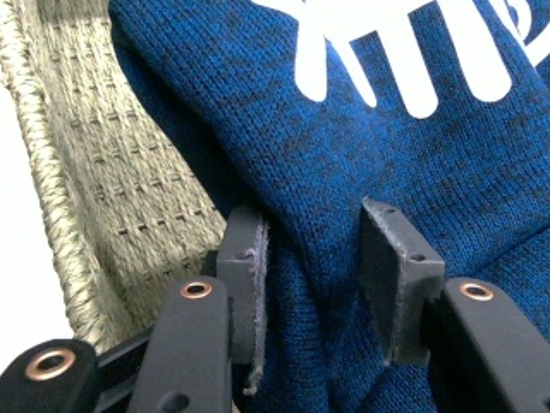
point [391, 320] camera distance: 7.6 cm
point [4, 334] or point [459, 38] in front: Point [459, 38]
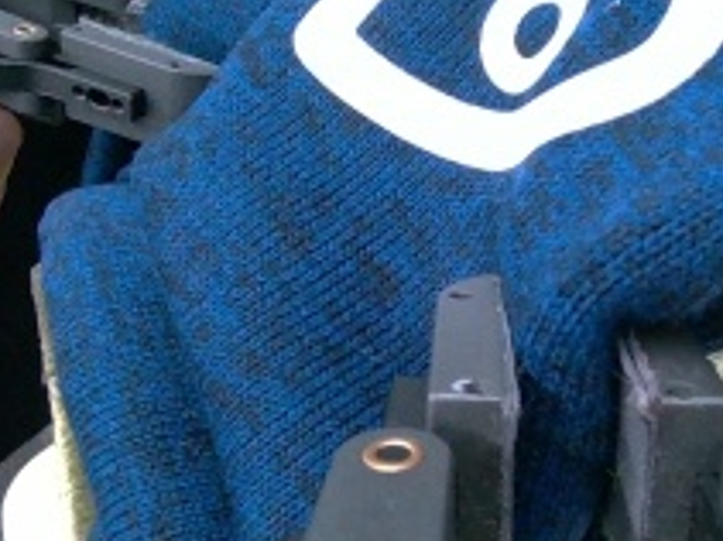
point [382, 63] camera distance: 12.3 cm
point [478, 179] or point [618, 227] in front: Point [618, 227]
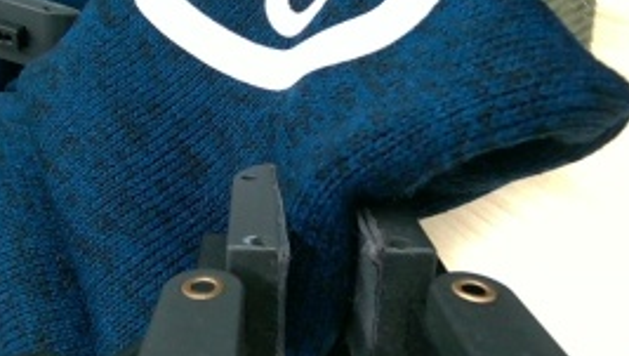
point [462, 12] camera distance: 8.7 cm
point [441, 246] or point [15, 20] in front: Point [15, 20]
